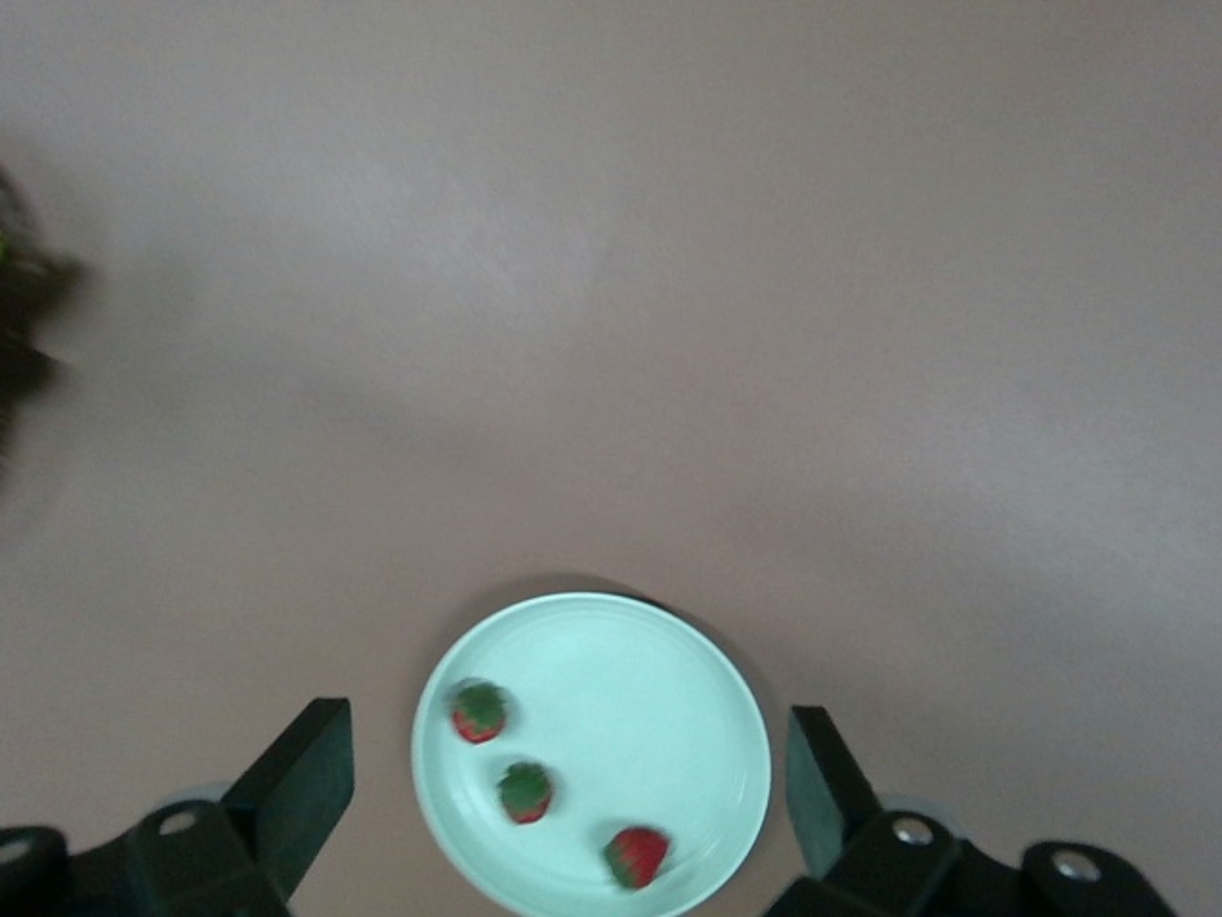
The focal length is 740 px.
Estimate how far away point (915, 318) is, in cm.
38.9
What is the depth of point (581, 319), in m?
0.408
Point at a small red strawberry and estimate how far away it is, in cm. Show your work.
Location: (524, 788)
Edges: (499, 793), (550, 793)
Apparent size = 550 - 499 = 51 px
True size ≈ 2.9 cm
Distance = focal length * true size / apparent size = 740 * 2.9 / 51 = 42.1 cm
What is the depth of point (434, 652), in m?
0.440
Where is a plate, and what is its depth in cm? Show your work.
Location: (642, 721)
Edges: (413, 754), (768, 754)
Apparent size = 768 - 413 = 355 px
True size ≈ 19.8 cm
Distance = focal length * true size / apparent size = 740 * 19.8 / 355 = 41.3 cm
